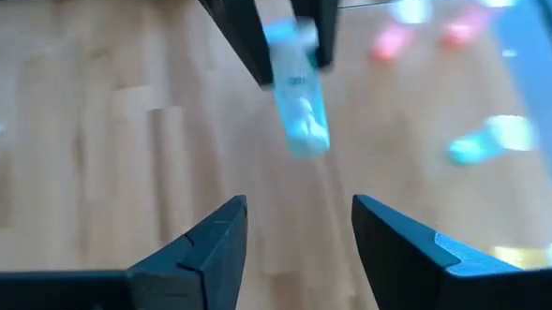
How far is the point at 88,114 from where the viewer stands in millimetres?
425

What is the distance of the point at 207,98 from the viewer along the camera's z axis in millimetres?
438

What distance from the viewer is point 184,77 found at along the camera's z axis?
445 millimetres

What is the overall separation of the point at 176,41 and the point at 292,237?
33.5 cm

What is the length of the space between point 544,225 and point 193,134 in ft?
1.309

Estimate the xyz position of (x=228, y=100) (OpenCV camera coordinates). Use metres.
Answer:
(-0.069, -0.079, 0.439)

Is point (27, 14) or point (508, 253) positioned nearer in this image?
point (508, 253)

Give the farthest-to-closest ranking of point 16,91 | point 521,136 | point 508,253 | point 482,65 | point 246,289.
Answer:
point 16,91 > point 246,289 > point 482,65 > point 508,253 > point 521,136

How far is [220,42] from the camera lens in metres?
0.461

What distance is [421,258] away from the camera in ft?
0.218

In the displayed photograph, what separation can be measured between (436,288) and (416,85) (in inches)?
10.77

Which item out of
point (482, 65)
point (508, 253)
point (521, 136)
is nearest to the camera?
point (521, 136)

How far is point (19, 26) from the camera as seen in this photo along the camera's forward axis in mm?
454

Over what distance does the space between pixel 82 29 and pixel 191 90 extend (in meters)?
0.198

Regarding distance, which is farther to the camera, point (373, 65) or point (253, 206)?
point (253, 206)

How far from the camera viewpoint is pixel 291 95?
0.390 ft

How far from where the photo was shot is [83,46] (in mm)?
450

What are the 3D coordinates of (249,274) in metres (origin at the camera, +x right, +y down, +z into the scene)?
(-0.033, 0.152, 0.384)

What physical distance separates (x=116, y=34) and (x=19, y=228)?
0.300 meters

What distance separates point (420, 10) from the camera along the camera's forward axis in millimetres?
241

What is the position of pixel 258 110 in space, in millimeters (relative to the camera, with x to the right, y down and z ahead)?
(-26, -65, 437)

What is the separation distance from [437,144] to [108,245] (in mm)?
399

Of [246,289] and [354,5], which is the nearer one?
[354,5]
